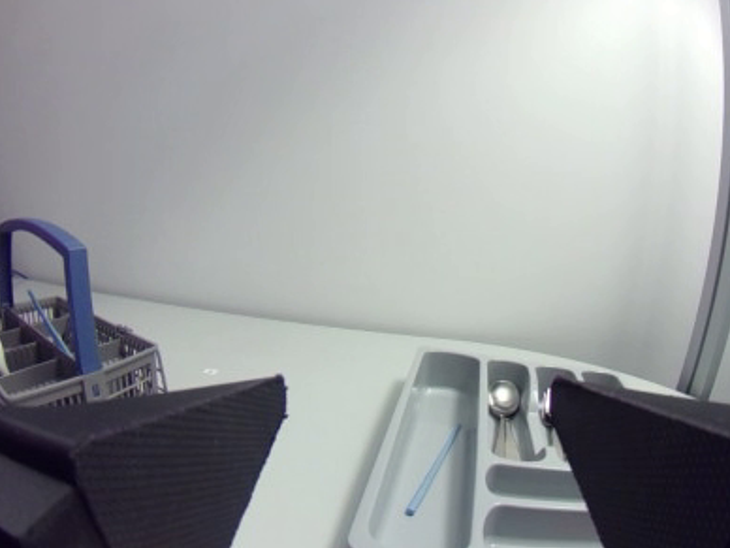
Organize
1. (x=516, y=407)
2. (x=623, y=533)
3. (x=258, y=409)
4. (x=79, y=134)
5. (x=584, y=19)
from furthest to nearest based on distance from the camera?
(x=79, y=134) > (x=584, y=19) > (x=516, y=407) > (x=258, y=409) > (x=623, y=533)

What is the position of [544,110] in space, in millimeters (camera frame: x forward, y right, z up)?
(724, 335, 317)

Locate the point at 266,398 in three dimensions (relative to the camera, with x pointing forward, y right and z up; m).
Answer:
(0.094, -0.023, -0.028)

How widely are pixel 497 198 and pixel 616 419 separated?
29.32 inches

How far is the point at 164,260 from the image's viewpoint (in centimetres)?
82.7

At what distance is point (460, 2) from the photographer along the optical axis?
0.693 m

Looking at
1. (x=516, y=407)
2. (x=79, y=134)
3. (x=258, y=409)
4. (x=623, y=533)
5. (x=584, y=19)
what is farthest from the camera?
(x=79, y=134)

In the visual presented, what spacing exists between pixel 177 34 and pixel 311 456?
0.832m

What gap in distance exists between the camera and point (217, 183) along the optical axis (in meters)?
0.790

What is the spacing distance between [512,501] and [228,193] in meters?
0.716

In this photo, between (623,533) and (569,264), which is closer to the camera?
(623,533)

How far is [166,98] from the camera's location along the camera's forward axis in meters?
0.764

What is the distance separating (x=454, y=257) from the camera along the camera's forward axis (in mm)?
790

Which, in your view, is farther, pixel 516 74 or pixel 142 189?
pixel 142 189

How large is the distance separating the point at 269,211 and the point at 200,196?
0.498ft

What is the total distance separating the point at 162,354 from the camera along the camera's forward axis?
58.5cm

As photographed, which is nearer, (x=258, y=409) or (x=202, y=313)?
(x=258, y=409)

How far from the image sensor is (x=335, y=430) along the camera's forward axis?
45.1 cm

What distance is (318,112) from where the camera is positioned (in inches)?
29.69

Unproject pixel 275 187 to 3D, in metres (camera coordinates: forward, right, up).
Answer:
(0.785, -0.171, 0.162)

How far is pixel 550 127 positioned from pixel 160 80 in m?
0.794

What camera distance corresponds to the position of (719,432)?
4.0 cm

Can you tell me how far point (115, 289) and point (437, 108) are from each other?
0.777 metres
